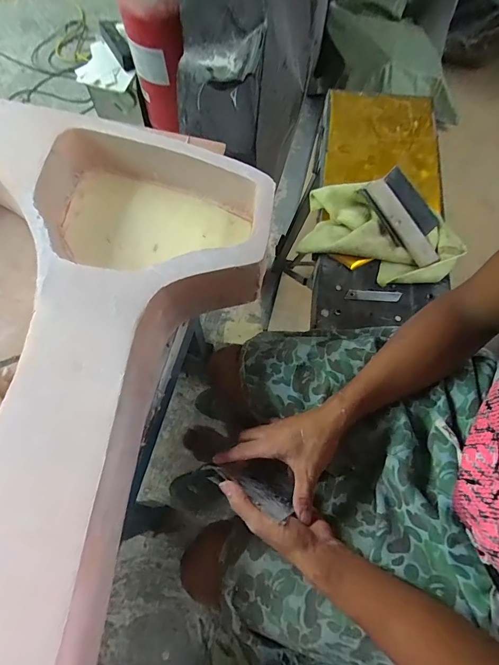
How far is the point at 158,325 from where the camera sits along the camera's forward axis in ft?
1.786

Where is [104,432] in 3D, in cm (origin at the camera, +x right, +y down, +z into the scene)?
(-15.6, 10.7, 40.3)

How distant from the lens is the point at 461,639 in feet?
1.204

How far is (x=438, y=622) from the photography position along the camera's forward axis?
37.9 cm

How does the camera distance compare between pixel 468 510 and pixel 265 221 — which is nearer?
pixel 468 510

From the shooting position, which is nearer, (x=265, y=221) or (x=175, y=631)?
(x=265, y=221)

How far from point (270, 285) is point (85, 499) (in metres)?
1.150

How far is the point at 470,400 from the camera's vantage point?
45.6cm

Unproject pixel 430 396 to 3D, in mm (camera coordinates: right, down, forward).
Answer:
(238, 85, 496)

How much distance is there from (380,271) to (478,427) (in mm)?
394

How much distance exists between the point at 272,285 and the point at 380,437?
1015 millimetres

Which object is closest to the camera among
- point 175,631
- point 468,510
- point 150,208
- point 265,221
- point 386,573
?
point 468,510

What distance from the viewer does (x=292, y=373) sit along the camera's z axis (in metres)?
0.542

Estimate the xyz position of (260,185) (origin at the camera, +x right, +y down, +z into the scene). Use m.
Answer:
(0.016, -0.216, 0.554)

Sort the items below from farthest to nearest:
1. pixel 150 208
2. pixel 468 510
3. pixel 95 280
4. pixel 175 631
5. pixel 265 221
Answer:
1. pixel 175 631
2. pixel 150 208
3. pixel 265 221
4. pixel 95 280
5. pixel 468 510

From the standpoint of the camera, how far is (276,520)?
0.423 meters

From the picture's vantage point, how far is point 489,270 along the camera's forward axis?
40.8 centimetres

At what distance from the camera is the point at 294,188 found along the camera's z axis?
5.171ft

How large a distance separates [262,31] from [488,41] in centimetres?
158.7

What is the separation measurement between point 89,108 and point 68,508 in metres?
1.997

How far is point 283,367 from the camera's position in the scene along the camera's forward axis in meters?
0.550

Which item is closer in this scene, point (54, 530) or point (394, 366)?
point (54, 530)

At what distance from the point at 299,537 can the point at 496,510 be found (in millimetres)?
196
